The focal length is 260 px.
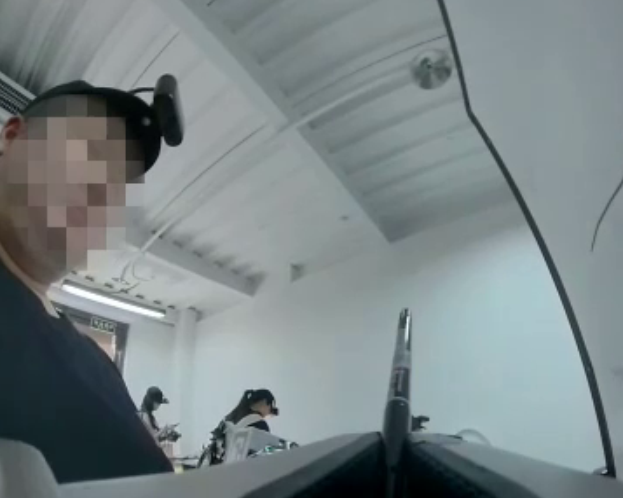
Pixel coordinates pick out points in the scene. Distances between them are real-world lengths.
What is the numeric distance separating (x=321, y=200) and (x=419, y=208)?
94.0 centimetres

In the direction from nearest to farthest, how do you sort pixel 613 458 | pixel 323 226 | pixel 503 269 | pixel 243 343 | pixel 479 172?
1. pixel 613 458
2. pixel 503 269
3. pixel 479 172
4. pixel 323 226
5. pixel 243 343

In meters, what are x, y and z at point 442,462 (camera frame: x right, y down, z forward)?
(0.038, 0.068, 0.059)

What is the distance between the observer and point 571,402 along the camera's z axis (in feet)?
2.968

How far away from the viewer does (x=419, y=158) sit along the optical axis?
1.995m

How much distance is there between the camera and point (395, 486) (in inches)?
2.85

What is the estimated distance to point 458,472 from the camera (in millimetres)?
51

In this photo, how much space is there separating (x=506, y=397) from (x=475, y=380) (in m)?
0.256

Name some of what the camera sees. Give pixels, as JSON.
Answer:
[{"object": "marker", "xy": [398, 383]}]

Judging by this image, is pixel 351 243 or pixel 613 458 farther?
pixel 351 243

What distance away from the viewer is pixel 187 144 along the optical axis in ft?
6.678

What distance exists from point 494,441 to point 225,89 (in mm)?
2912

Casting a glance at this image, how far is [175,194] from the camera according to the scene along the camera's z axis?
2445 millimetres

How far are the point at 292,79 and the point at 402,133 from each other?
33.32 inches

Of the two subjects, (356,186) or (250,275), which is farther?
(250,275)

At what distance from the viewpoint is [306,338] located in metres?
2.641

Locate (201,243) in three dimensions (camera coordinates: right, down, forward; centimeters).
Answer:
(-122.2, -8.0, 300.9)

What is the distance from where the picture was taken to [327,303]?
268.0 centimetres
